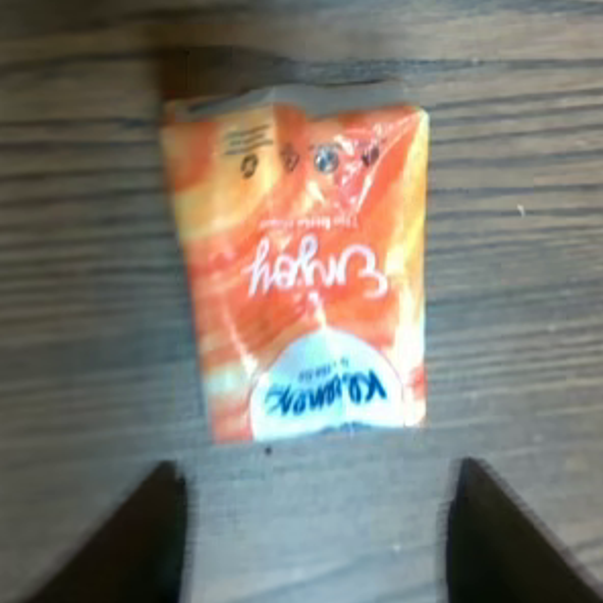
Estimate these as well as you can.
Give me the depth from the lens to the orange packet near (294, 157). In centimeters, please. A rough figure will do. Maybe 12 cm.
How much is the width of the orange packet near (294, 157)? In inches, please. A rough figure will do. About 2 in across.
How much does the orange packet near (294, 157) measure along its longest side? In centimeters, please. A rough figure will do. It comes to about 8 cm.
